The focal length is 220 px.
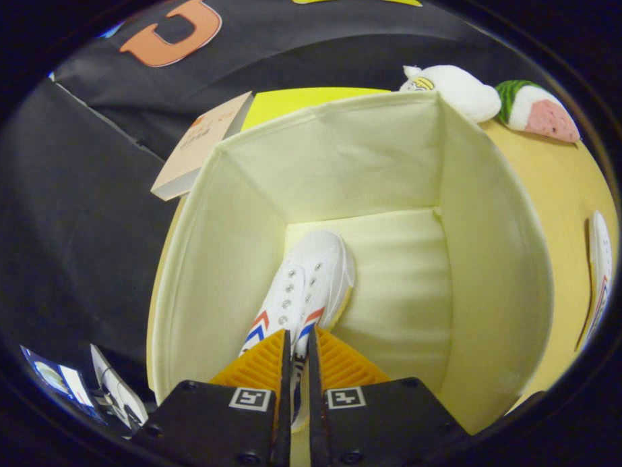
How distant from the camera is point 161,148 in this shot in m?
0.59

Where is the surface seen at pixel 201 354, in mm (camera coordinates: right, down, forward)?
(-78, 99, 117)

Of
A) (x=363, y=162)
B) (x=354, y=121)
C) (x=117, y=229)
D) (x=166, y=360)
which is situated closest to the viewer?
(x=166, y=360)

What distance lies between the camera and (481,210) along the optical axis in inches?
4.18

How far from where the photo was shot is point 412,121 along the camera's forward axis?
128 mm

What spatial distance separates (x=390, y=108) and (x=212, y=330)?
0.738 feet

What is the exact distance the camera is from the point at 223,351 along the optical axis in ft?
0.45

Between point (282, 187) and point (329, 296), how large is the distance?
0.421 feet

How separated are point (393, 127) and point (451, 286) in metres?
0.18

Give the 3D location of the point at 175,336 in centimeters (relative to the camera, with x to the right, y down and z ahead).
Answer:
(-8.6, 7.5, 10.3)

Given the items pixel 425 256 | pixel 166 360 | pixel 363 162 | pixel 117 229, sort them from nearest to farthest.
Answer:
pixel 166 360, pixel 363 162, pixel 425 256, pixel 117 229

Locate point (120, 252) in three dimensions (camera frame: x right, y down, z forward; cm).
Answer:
(-66.9, 6.8, 54.2)

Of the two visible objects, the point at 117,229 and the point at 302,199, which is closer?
the point at 302,199

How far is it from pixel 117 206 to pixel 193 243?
27.64 inches

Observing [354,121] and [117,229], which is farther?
[117,229]

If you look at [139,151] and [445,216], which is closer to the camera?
[445,216]

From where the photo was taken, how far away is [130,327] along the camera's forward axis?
550 millimetres

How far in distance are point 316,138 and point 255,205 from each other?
98mm

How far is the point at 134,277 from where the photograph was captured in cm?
59.4

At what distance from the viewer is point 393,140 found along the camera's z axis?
0.15 metres

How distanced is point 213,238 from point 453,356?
0.812 ft

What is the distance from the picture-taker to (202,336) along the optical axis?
124mm

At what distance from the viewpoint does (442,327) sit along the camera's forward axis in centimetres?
16.9
